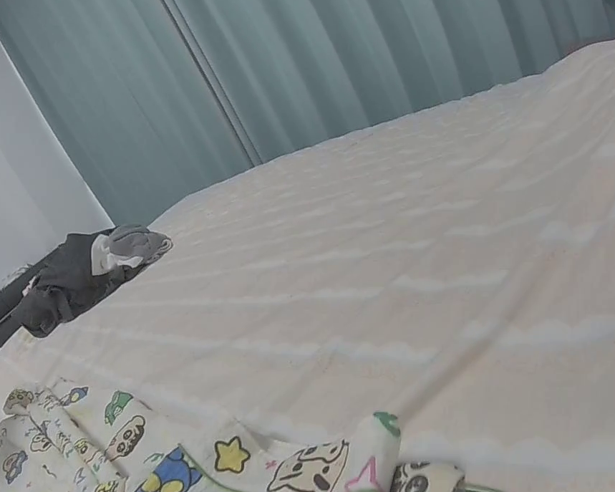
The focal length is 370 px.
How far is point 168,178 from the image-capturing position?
2.197 metres

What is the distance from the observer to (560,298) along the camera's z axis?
0.207 meters

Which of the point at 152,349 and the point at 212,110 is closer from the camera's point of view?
the point at 152,349

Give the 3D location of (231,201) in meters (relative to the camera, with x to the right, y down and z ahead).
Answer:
(-0.221, -0.133, 1.086)

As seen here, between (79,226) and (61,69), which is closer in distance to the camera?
(61,69)

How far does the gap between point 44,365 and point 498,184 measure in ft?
2.660

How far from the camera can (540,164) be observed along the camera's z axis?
1.228 ft

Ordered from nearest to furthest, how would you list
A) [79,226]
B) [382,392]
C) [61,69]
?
[382,392]
[61,69]
[79,226]

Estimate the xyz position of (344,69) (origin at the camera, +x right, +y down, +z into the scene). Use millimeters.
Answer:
(156, -707, 1458)

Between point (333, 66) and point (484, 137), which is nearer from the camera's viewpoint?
point (484, 137)

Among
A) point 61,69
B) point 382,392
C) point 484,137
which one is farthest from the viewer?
point 61,69

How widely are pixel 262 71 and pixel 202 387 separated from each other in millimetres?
1578

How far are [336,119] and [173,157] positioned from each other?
1.020 meters

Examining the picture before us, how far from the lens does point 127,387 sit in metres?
0.373

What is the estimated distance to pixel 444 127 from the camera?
2.595 feet

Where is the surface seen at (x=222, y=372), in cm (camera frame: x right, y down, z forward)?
(-7.7, 11.4, 31.6)

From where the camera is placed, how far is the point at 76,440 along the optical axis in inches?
10.84

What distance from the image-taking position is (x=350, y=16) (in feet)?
4.361

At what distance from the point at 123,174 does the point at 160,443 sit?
8.105ft

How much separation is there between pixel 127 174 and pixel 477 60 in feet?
6.926

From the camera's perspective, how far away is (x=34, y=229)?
90.21 inches

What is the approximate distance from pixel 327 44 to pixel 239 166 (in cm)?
76.8

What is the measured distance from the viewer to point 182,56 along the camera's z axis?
1.704 metres
